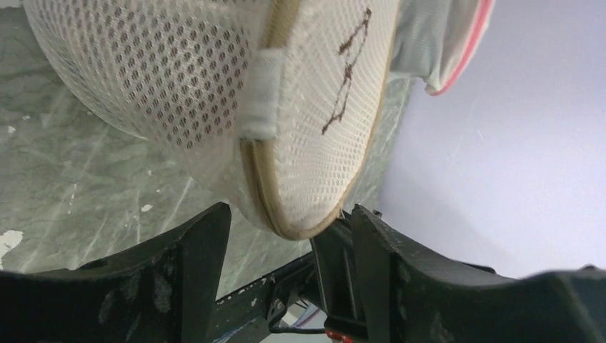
1. Work out whether pixel (171, 168) or pixel (359, 184) is the more distant one. Reply in plain English.
Pixel (359, 184), I'd say.
2. How far into the scene is pixel (564, 148), counting from the camera? Reply in plain English.
0.517m from the camera.
3. Pixel (559, 119) further away than pixel (78, 212)? Return a boolean.
true
4. Measure how far pixel (359, 184) and pixel (78, 212) are from each other. Reply in plain English.
It's about 0.439m.
5. What depth would a depth sensor at the camera report for pixel (574, 72)? Reply in plain English.
Close to 0.501m.
